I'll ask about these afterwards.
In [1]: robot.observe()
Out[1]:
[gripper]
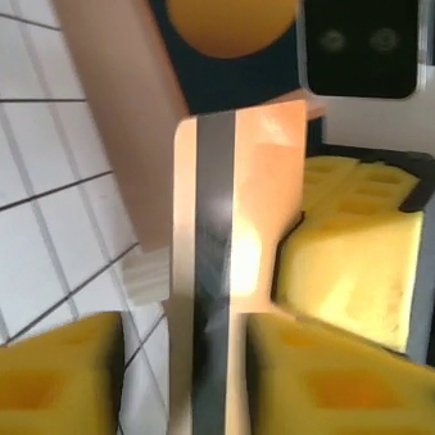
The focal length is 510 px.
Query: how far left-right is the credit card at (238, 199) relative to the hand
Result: right 1.0 centimeters
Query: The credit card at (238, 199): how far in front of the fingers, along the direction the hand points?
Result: 1.1 centimeters
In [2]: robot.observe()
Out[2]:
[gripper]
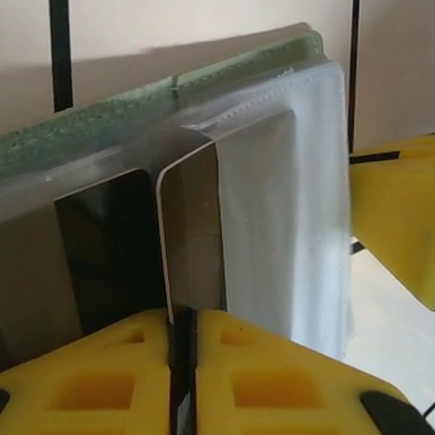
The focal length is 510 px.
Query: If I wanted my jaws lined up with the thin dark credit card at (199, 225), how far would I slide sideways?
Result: right 0.3 centimeters
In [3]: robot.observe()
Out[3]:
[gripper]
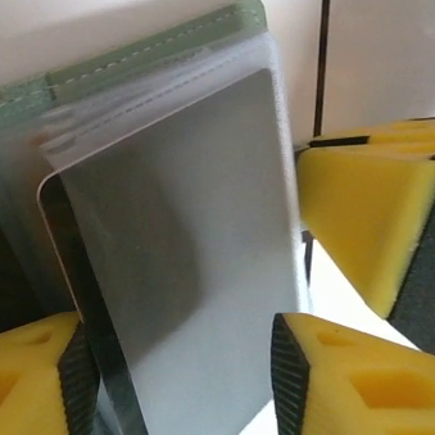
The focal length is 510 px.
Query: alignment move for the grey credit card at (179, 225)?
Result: left 0.1 centimeters, up 1.7 centimeters
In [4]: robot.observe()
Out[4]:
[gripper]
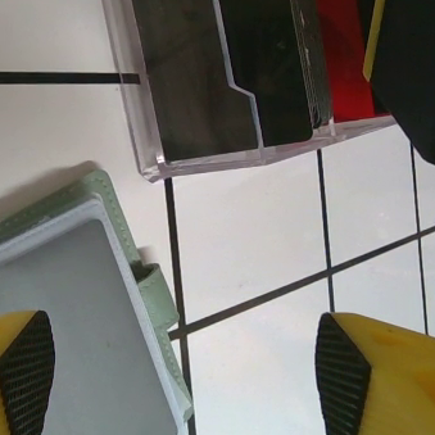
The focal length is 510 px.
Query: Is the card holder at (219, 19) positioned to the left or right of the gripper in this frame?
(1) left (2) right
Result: 2
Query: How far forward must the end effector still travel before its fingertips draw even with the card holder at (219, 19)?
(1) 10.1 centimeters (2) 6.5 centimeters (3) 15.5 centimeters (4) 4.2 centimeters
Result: 1
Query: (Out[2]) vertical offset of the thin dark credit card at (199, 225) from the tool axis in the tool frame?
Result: up 1.2 centimeters
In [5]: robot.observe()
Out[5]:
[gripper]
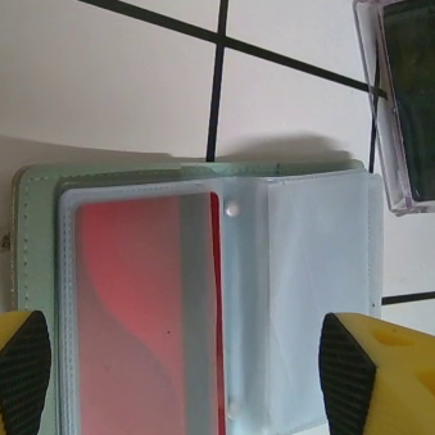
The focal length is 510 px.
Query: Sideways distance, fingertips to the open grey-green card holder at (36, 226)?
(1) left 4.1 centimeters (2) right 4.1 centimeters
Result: 1
